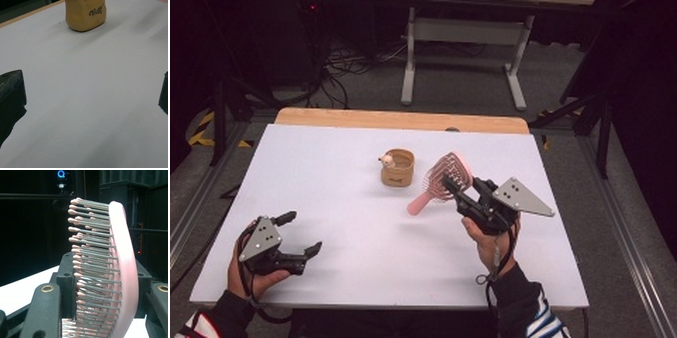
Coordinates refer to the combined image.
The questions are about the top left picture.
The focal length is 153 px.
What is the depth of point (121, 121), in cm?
15.0
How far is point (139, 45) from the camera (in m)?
0.245
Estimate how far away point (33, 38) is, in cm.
31.2
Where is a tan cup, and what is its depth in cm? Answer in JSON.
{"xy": [85, 14], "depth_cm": 27.7}
